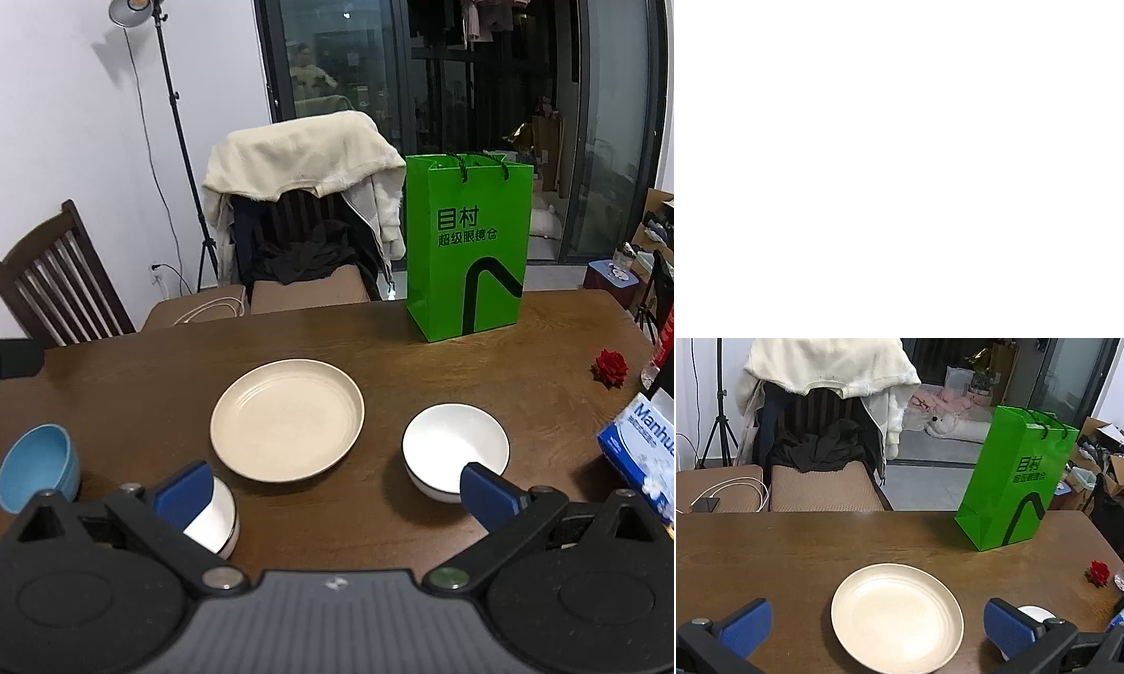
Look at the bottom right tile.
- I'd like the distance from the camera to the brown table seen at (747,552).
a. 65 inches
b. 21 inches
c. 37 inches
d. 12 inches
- b.
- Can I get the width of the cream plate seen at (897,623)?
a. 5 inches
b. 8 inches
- b.
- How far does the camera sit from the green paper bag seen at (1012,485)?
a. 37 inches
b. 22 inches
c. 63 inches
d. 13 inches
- b.
